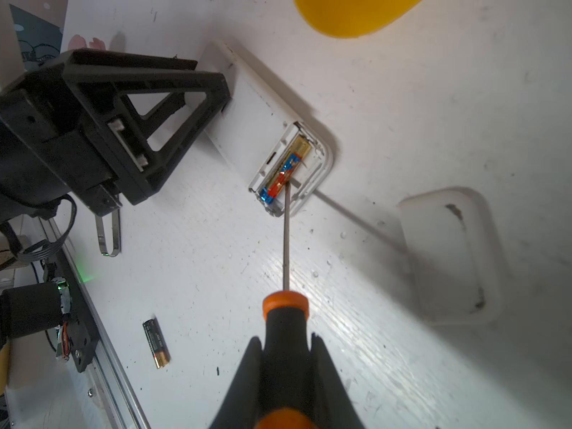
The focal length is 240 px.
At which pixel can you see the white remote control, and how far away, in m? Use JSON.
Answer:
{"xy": [260, 111], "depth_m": 0.148}

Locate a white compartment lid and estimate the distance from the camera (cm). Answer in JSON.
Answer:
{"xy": [449, 256], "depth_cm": 10.2}

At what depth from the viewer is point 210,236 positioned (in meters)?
0.20

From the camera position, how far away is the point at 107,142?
121mm

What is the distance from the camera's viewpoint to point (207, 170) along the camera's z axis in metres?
0.20

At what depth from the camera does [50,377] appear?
424 mm

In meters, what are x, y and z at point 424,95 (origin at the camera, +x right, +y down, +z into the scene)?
(0.066, -0.053, 0.114)

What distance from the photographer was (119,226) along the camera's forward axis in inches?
11.31

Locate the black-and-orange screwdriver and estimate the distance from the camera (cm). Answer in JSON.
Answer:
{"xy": [286, 316], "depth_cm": 8.7}

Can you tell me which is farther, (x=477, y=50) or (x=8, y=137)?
(x=8, y=137)

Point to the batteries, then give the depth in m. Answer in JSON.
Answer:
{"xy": [286, 167], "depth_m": 0.144}

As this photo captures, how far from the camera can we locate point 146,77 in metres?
0.12

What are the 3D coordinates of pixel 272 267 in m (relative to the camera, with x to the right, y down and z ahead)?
(-0.009, 0.034, 0.165)

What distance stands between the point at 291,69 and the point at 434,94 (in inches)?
3.38

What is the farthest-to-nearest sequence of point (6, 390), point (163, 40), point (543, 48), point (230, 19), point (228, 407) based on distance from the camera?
1. point (6, 390)
2. point (163, 40)
3. point (230, 19)
4. point (543, 48)
5. point (228, 407)

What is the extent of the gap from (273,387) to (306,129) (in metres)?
0.12

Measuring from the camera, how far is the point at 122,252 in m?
0.28

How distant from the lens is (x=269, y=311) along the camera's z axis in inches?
3.60

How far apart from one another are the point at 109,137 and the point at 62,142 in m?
0.02

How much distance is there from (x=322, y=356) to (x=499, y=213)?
91 mm

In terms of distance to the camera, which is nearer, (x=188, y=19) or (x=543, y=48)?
(x=543, y=48)
